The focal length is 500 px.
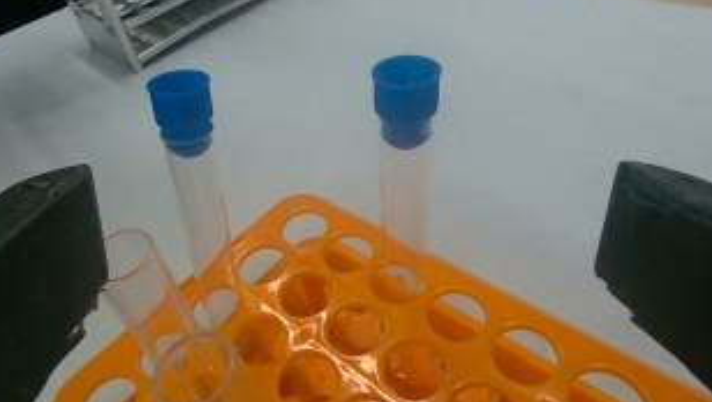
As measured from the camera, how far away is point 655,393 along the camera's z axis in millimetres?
138

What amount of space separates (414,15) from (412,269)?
1.015 feet

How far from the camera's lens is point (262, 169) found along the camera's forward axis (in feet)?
0.982

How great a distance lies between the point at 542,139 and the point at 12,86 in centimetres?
44.3

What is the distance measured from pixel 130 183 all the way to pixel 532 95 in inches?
10.11

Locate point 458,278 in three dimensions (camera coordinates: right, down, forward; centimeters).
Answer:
(3.4, 2.6, 17.1)

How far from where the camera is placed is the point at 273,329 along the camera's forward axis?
6.56 inches

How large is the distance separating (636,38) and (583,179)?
149mm

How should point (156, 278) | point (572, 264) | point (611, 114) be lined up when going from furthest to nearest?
point (611, 114) → point (572, 264) → point (156, 278)

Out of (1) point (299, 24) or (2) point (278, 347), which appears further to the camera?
(1) point (299, 24)

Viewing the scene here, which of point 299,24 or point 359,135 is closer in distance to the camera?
point 359,135

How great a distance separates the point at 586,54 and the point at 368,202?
189 mm

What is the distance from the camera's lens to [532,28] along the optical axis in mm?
374

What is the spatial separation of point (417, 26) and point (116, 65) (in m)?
0.264

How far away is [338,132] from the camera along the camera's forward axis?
1.036 feet

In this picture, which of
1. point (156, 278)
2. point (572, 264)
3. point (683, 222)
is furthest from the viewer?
point (572, 264)

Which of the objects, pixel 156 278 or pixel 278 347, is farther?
pixel 278 347

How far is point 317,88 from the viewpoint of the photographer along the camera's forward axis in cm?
35.6

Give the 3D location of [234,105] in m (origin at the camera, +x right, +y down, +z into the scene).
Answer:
(-0.088, -0.070, 0.356)

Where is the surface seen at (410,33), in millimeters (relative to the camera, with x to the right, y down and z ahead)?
(42, -131, 394)

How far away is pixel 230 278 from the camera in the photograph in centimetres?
16.9

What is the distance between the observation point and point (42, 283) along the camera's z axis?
0.221 ft

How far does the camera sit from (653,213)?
0.079 metres
